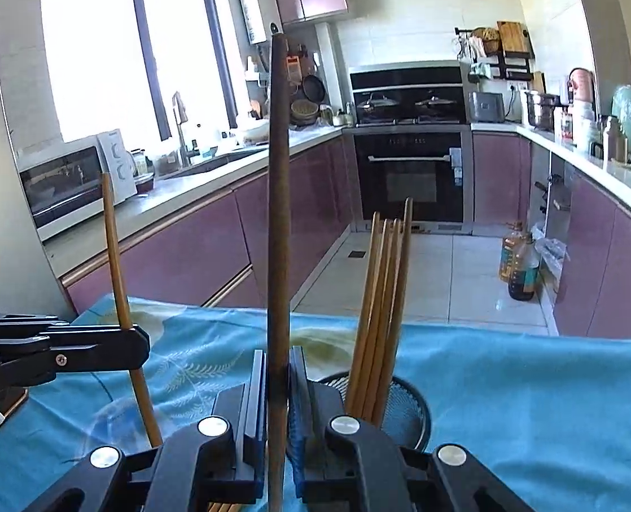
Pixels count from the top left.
Measured from the camera, the closer of pixel (255,23) and pixel (197,139) is pixel (197,139).
The Euclidean distance from pixel (86,32) to pixel (514,119) measures 2.79 m.
The picture puts pixel (312,334) at a depth of 0.39 m.
The z-distance from the camera to pixel (402,401) is 0.20 m.
The 3D distance between pixel (197,139) and pixel (402,401) comes to 1.80 m.
